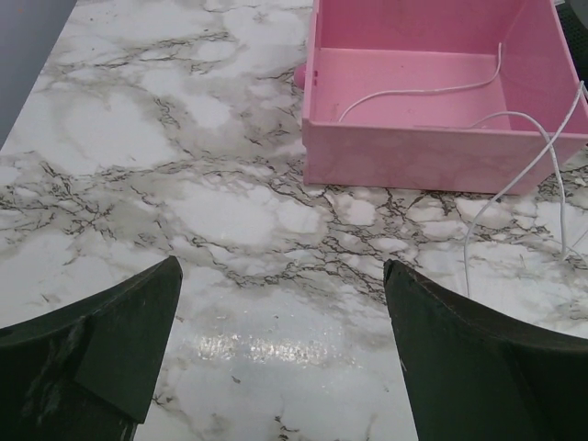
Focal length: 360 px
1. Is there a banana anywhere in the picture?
No, there isn't.
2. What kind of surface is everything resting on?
It's a white surface with a grey and brownish marble pattern.
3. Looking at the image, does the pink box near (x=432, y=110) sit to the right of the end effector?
yep
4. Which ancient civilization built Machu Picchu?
Machu Picchu was built by the Inca in the 15th century.
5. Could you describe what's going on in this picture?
An open pink container sits near the top of a marbled surface, with thin pale cords draped in and over it. Two dark gripper fingers reach in from the bottom corners, and nothing is held between them.
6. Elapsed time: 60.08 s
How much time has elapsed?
60.08 s
